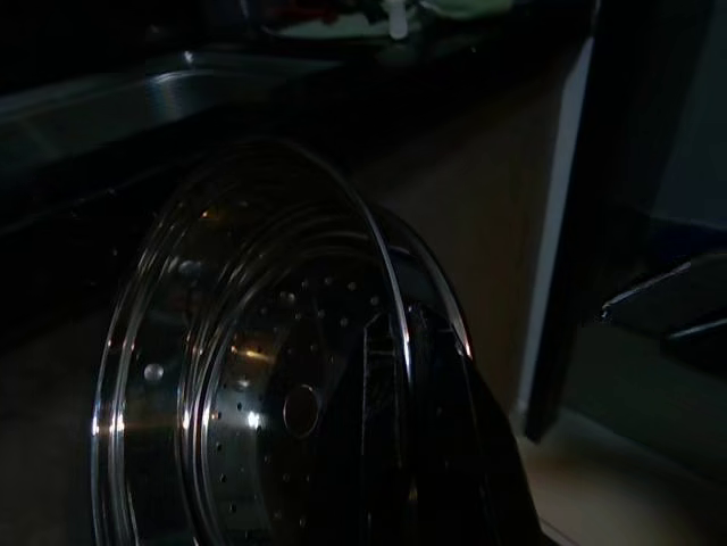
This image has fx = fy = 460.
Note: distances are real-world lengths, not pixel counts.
The spot at (306, 382) and the spot at (544, 157) sit about 67.6cm from each other.
Looking at the spot at (601, 487) and the spot at (178, 221), the camera sits closer to the spot at (178, 221).
By my estimate, the spot at (306, 382) is 18.1cm from the camera.
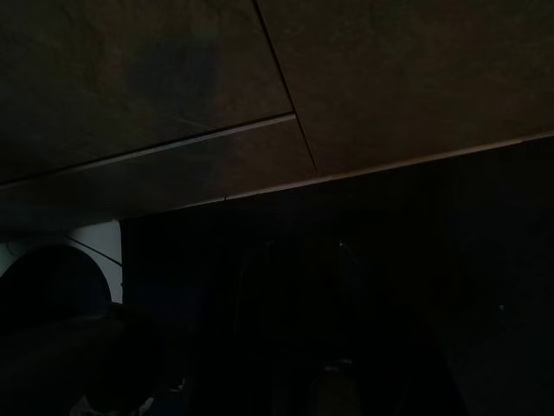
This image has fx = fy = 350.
The spot at (399, 92) and the spot at (81, 127) sit about 31.9cm from each other.
Looking at the spot at (318, 26) and the spot at (293, 134), the camera sits closer to the spot at (318, 26).
By my estimate, the spot at (81, 127) is 34.3cm from the camera.
